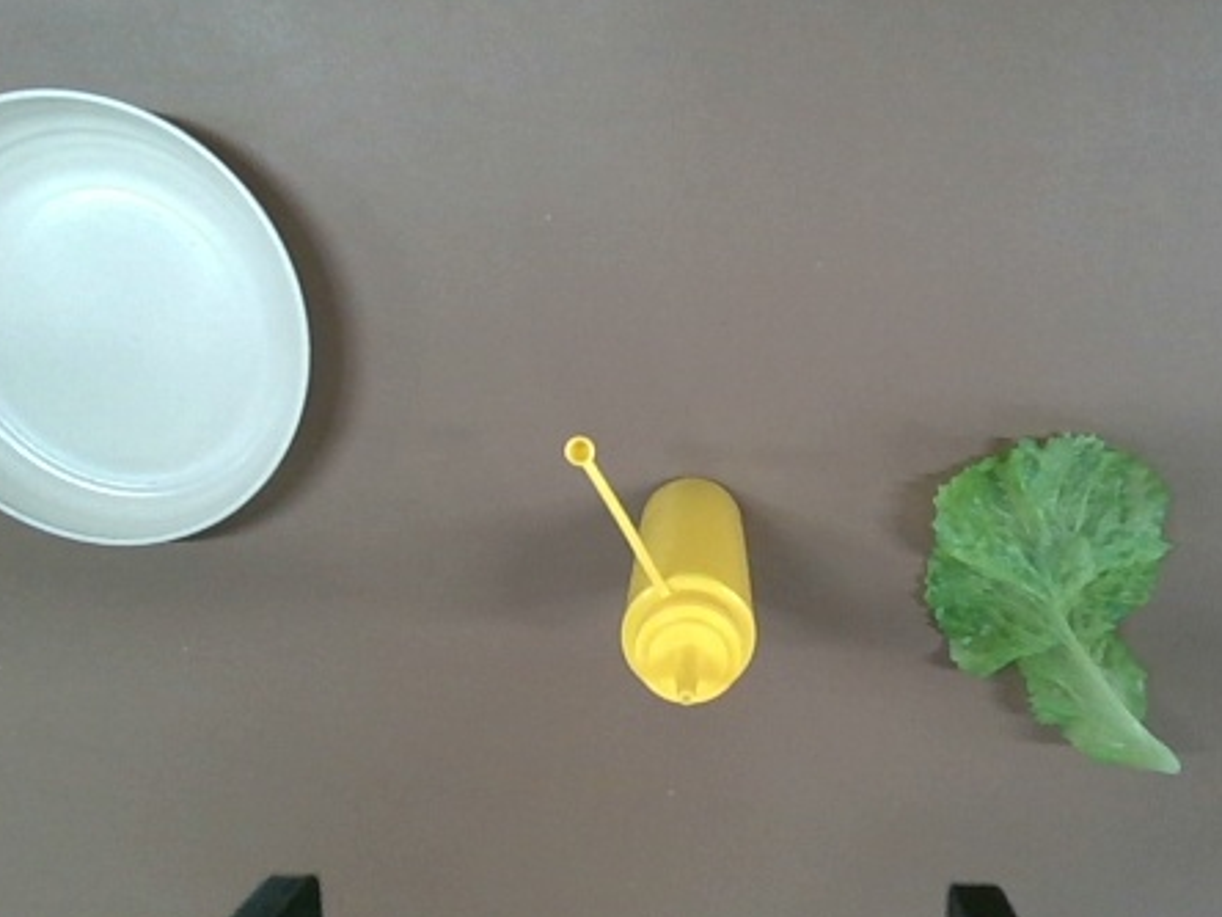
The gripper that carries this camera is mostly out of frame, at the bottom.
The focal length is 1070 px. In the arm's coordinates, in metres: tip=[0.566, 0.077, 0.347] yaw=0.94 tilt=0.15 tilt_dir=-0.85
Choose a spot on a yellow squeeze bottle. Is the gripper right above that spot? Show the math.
Yellow squeeze bottle: pixel (692, 618)
Going straight down, the gripper lands at: (708, 451)
Error right in the image ≈ -0.002 m
Error up in the image ≈ -0.028 m
Image right, in the arm's axes = (cos(yaw), sin(yaw)) = (cos(0.94), sin(0.94)) = (0.590, 0.808)
Image up, in the arm's axes = (-sin(yaw), cos(yaw)) = (-0.808, 0.590)
Move = error right × image right + error up × image up = -0.002 × (0.590, 0.808) + (-0.028) × (-0.808, 0.590) = (0.021, -0.018) m
New position = tip + move = (0.566, 0.077) + (0.021, -0.018) = (0.587, 0.059) m
Length of the move = √(0.021² + (-0.018)²) = 0.028 m
Lined up (within 0.02 m)? 0.028 ≥ 0.02, so no
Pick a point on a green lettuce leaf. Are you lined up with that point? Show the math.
Green lettuce leaf: pixel (1052, 543)
Going straight down, the gripper lands at: (708, 451)
Error right in the image ≈ 0.158 m
Error up in the image ≈ -0.040 m
Image right, in the arm's axes = (cos(yaw), sin(yaw)) = (cos(0.94), sin(0.94)) = (0.590, 0.808)
Image up, in the arm's axes = (-sin(yaw), cos(yaw)) = (-0.808, 0.590)
Move = error right × image right + error up × image up = 0.158 × (0.590, 0.808) + (-0.040) × (-0.808, 0.590) = (0.126, 0.104) m
New position = tip + move = (0.566, 0.077) + (0.126, 0.104) = (0.692, 0.181) m
Length of the move = √(0.126² + 0.104²) = 0.163 m
Lined up (within 0.02 m)? 0.163 ≥ 0.02, so no
